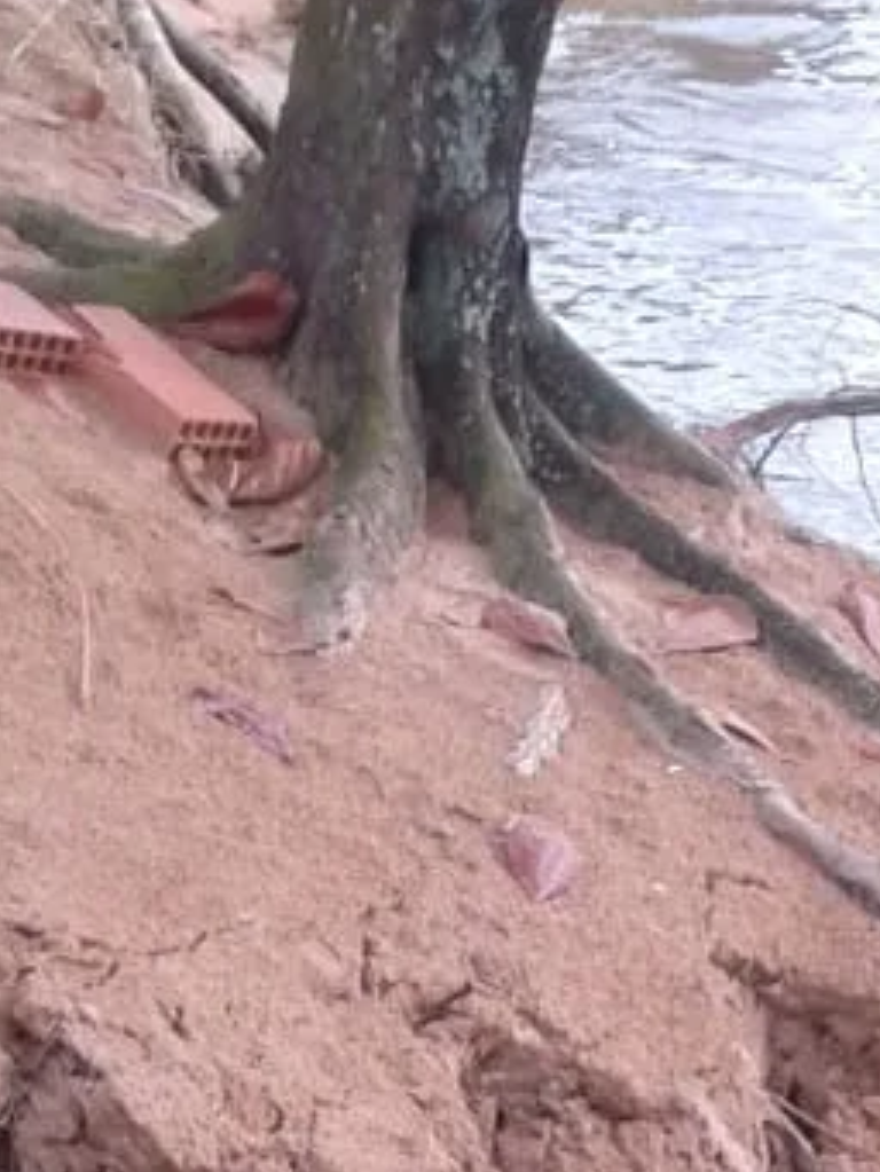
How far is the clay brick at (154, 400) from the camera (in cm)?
508.6
